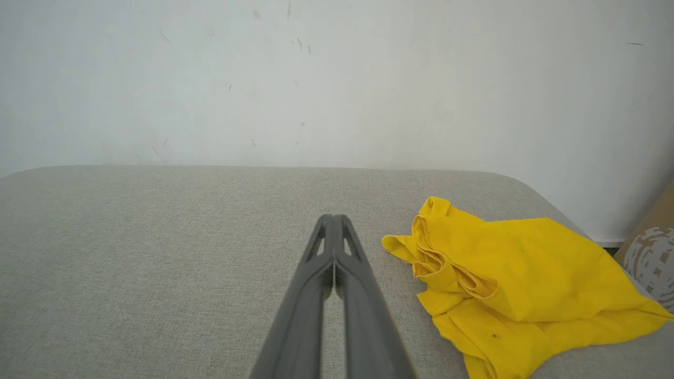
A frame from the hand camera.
**camera to the spot at (336, 80) distance pls
a: 55 cm
b: 83 cm
c: 24 cm
d: 36 cm**
a: 55 cm

**Depth estimate for the spot at (498, 160), please.
a: 62 cm
b: 29 cm**
a: 62 cm

**At what distance from the camera does the spot at (71, 190) appear?
a: 106 cm
b: 67 cm
c: 42 cm
d: 169 cm**
c: 42 cm

**Kindly provide the distance between the spot at (71, 190) and the spot at (368, 130).
a: 38 cm
b: 57 cm**
b: 57 cm

